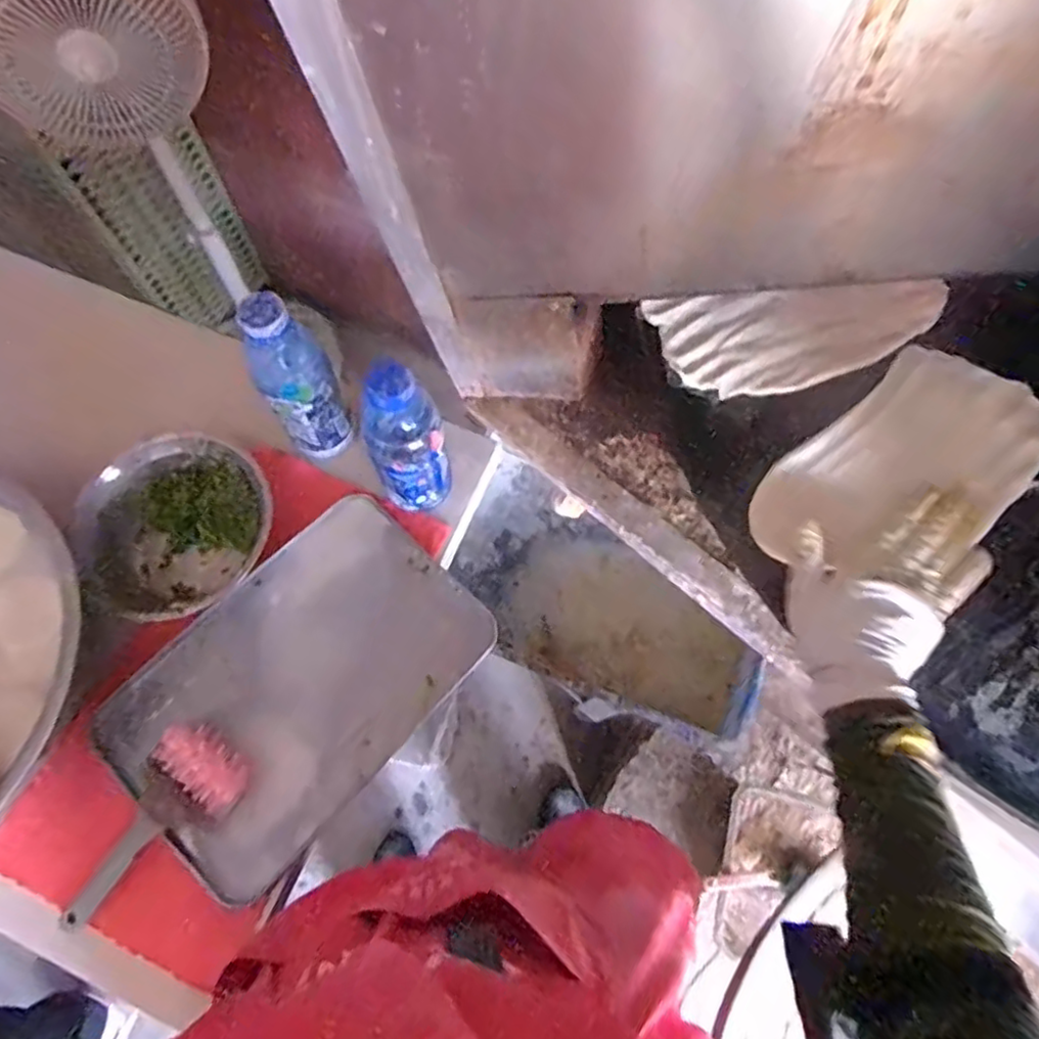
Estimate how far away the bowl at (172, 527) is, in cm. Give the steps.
Opposite edges: (73, 527), (271, 527)
Real size ≈ 19.8 cm
Apparent size = 271 - 73 = 198 px
Focal length ≈ 670 px
Depth = focal length · real size / apparent size = 670 · 19.8 / 198 = 67.0 cm
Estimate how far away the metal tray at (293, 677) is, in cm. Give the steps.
Opposite edges: (170, 842), (443, 569)
Real size ≈ 37.1 cm
Apparent size = √((443 - 170)² + (842 - 569)²) = 386 px
Depth = focal length · real size / apparent size = 670 · 37.1 / 386 = 64.4 cm
